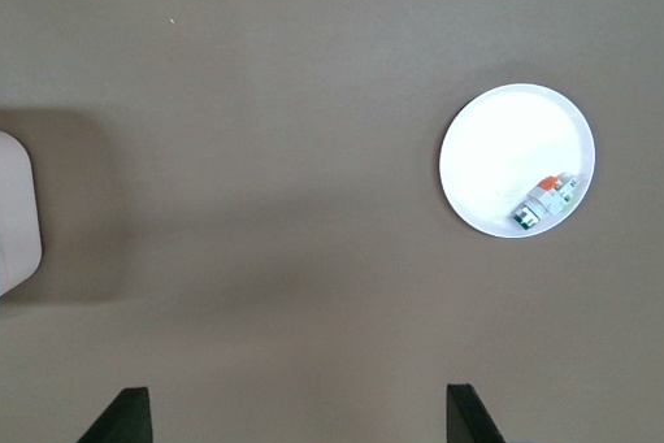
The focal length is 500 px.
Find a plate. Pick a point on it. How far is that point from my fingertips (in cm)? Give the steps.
Where the fingertips would meet: pixel (298, 395), depth ≈ 16.4 cm
Plate: pixel (520, 135), depth ≈ 60.6 cm
Ahead = object depth − fingertip depth = 60.6 − 16.4 = 44.2 cm
Right of the fingertips ≈ 23.9 cm
Down from the fingertips ≈ -15.3 cm
Distance = √(ahead² + right² + down²) = √(44.2² + 23.9² + (-15.3)²) = 52.5 cm
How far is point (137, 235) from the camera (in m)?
0.650
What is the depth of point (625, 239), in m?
0.632
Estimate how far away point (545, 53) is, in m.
0.593
